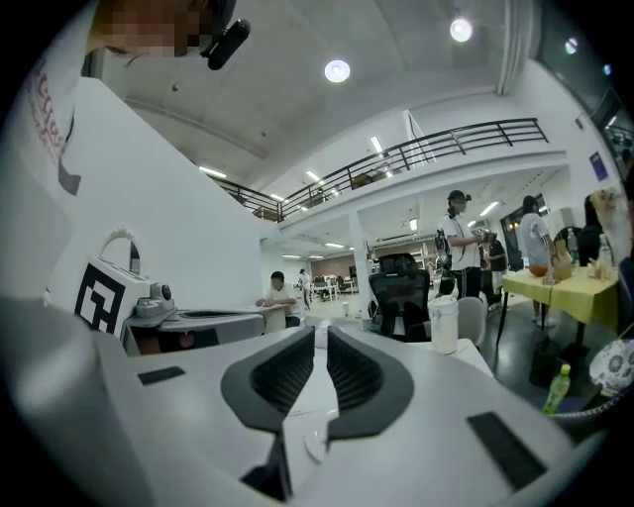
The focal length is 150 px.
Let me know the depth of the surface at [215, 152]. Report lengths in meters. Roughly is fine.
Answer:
4.12 m
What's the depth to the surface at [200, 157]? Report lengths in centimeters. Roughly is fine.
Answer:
416 cm
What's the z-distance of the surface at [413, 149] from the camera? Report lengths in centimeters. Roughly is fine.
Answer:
267 cm
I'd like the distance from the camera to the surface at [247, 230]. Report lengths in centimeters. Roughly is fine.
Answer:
207 cm
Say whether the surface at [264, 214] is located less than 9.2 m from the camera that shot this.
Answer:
yes
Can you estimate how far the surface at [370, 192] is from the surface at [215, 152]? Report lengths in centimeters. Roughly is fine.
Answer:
551 cm
